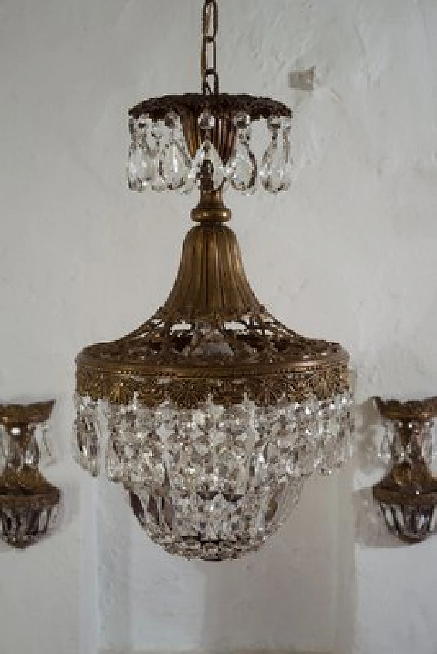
Question: Before the grasp: does the glass prism pendant at column 242, row 159 fit within a 0.02 metres grip aperture? Answer yes or no.
Answer: no

Question: Bigger object, the ornate brass band at column 212, row 386 or the upper crystal tier at column 208, row 150? answer pls
Answer: the ornate brass band

Question: From the pierced brass rim at column 211, row 104, how far is the glass prism pendant at column 242, row 159?
Answer: 0.09 metres

Question: How much length does the glass prism pendant at column 242, row 159 have?
Answer: 0.09 metres

